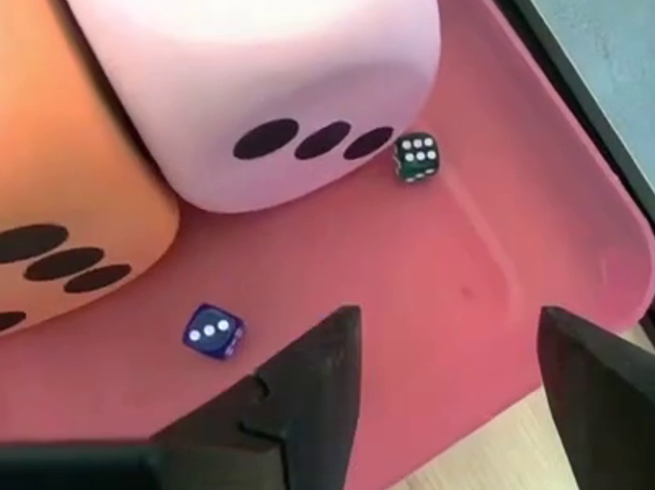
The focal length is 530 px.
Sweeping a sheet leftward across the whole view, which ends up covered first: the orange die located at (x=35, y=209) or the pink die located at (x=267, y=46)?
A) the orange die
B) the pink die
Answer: B
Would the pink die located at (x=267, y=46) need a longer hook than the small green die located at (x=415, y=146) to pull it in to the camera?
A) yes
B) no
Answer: B
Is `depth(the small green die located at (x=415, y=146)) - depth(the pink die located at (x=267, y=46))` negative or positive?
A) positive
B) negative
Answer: A
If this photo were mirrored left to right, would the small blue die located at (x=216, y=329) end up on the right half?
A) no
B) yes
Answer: B
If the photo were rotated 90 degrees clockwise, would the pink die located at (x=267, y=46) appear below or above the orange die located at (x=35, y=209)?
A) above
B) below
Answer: B
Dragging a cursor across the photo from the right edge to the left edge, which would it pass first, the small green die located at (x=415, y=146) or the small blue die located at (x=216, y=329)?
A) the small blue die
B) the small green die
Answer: B
